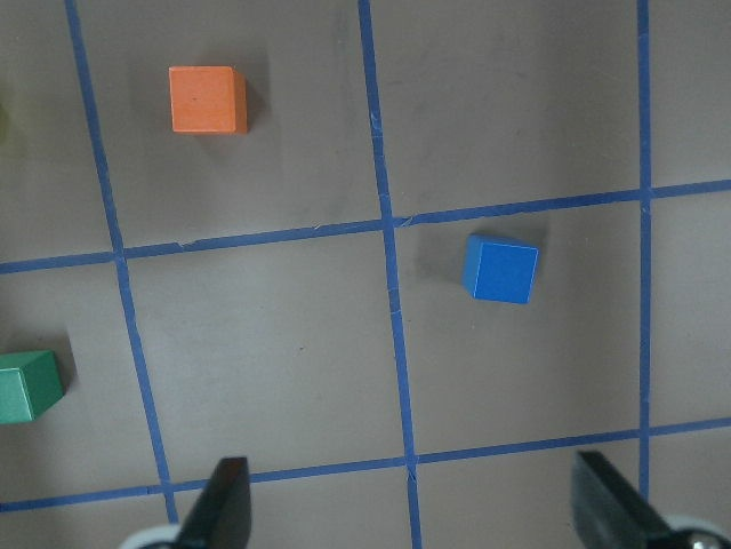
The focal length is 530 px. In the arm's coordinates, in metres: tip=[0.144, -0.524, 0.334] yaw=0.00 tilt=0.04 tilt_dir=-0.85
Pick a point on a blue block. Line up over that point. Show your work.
Blue block: pixel (498, 273)
Spot straight below the gripper: (372, 285)
Error right in the image: about 0.105 m
Error up in the image: about 0.015 m
Image right, in the arm's axes = (cos(yaw), sin(yaw)) = (cos(0.00), sin(0.00)) = (1.000, 0.000)
Image up, in the arm's axes = (-sin(yaw), cos(yaw)) = (0.000, 1.000)
Move = error right * image right + error up * image up = 0.105 * (1.000, 0.000) + 0.015 * (0.000, 1.000) = (0.105, 0.015) m
Goal = tip + move = (0.144, -0.524) + (0.105, 0.015) = (0.249, -0.509) m
Length of the move = sqrt(0.105^2 + 0.015^2) = 0.106 m
Lined up before moving (within 0.02 m)? 0.106 >= 0.02, so no
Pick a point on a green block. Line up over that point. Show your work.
Green block: pixel (31, 389)
Spot straight below the gripper: (372, 285)
Error right in the image: about -0.303 m
Error up in the image: about -0.079 m
Image right, in the arm's axes = (cos(yaw), sin(yaw)) = (cos(0.00), sin(0.00)) = (1.000, 0.000)
Image up, in the arm's axes = (-sin(yaw), cos(yaw)) = (0.000, 1.000)
Move = error right * image right + error up * image up = -0.303 * (1.000, 0.000) + (-0.079) * (0.000, 1.000) = (-0.303, -0.079) m
Goal = tip + move = (0.144, -0.524) + (-0.303, -0.079) = (-0.159, -0.603) m
Length of the move = sqrt((-0.303)^2 + (-0.079)^2) = 0.313 m
Lined up before moving (within 0.02 m)? 0.313 >= 0.02, so no
